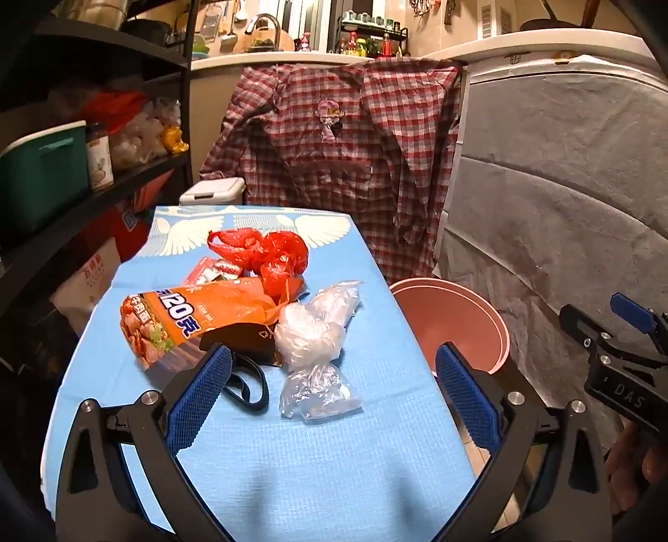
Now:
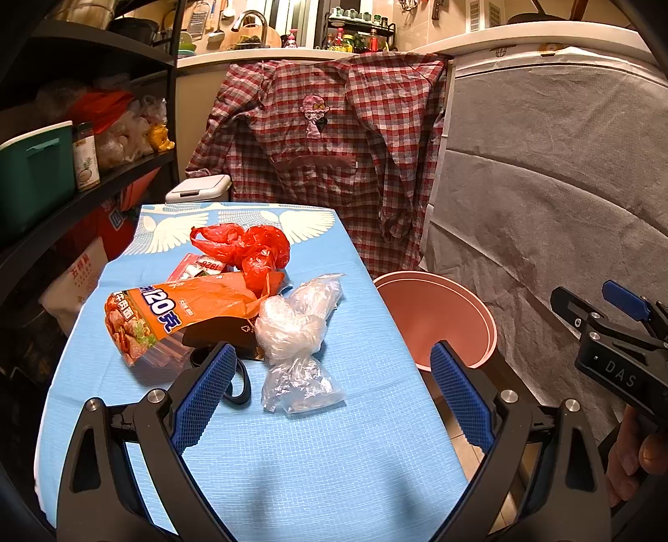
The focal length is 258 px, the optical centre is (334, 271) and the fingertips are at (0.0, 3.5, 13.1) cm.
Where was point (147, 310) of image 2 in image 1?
[164, 314]
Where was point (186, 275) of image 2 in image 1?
[203, 279]
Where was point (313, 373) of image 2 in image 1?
[332, 379]
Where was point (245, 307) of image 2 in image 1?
[265, 313]
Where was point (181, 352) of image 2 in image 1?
[198, 356]
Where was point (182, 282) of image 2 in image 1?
[200, 287]
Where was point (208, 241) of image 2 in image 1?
[226, 245]
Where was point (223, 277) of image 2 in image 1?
[241, 282]
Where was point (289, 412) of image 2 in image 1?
[307, 418]
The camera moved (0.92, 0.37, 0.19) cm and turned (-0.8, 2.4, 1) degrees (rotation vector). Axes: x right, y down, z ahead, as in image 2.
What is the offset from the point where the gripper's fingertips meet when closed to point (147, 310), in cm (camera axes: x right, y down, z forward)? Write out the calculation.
In image 1: (164, 314)
Lens distortion: too large to triangulate
Depth by eye ≈ 19.1 cm
Right of the camera ≈ -17.5 cm
Down from the camera ≈ 3.6 cm
Offset = (right, down, depth) - fingertips = (-17.5, 3.6, 19.1) - (0.0, 3.5, 13.1) = (-17.5, 0.1, 6.0) cm
Between the fingers? no
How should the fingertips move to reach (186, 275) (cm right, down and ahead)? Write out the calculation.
In image 1: (203, 279)
Lens distortion: too large to triangulate
Depth by eye ≈ 30.1 cm
Right of the camera ≈ -19.6 cm
Down from the camera ≈ 0.5 cm
Offset = (right, down, depth) - fingertips = (-19.6, 0.5, 30.1) - (0.0, 3.5, 13.1) = (-19.6, -3.0, 17.0) cm
Between the fingers? no
